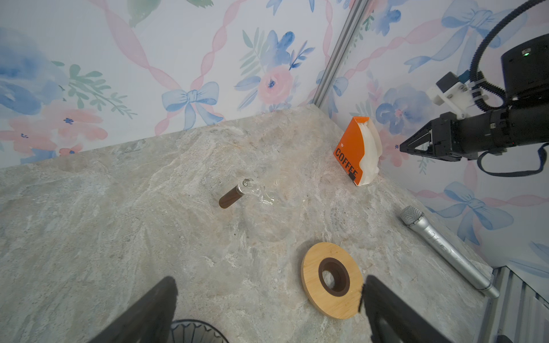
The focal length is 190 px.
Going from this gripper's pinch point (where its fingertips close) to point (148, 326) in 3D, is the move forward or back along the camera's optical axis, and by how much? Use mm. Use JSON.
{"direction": "back", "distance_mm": 22}

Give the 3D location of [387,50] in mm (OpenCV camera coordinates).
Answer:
(353, -351, 575)

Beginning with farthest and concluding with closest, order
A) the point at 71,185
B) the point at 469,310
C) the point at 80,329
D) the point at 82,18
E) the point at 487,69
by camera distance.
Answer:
the point at 487,69, the point at 469,310, the point at 71,185, the point at 82,18, the point at 80,329

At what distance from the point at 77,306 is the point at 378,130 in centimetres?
81.6

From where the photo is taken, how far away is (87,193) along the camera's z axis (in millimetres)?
353

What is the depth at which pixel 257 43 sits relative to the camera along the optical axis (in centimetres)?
49.4

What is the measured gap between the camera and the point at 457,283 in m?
0.439

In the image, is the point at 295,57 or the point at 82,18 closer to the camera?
the point at 82,18

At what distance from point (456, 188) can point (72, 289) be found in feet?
2.804

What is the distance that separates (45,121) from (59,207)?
15.2cm

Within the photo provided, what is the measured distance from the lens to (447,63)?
0.483m

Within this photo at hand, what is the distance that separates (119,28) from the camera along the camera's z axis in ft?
1.073

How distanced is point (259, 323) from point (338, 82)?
743mm

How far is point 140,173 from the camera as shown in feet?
1.327

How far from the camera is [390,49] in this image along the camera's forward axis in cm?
57.0

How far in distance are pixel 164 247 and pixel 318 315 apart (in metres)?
0.286

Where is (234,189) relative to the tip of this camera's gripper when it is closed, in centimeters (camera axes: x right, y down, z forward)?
(-6.3, -2.8, 24.7)

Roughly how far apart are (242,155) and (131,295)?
1.110ft

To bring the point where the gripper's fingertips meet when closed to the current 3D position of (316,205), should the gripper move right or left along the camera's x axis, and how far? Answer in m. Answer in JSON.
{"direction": "right", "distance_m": 0.114}

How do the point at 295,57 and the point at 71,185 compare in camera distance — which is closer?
the point at 71,185

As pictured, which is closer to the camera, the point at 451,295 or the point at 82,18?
the point at 82,18

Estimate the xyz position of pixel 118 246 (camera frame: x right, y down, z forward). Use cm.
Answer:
(-24.9, 11.0, 31.6)

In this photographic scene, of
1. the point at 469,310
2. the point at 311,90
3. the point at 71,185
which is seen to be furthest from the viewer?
the point at 311,90

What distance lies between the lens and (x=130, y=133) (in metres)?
0.451

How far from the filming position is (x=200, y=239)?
355 mm

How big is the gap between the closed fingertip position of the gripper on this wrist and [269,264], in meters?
0.285

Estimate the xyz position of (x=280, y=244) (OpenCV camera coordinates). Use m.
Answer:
(0.020, 0.130, 0.388)
